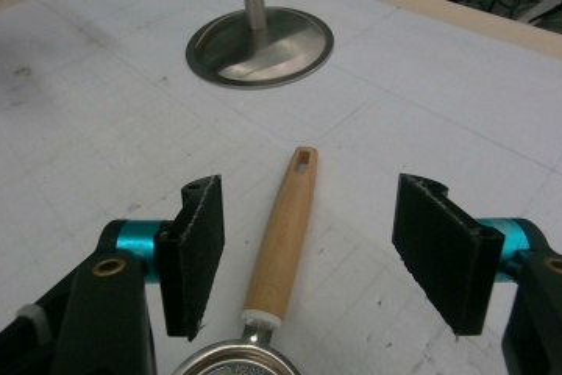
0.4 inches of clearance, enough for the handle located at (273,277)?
no

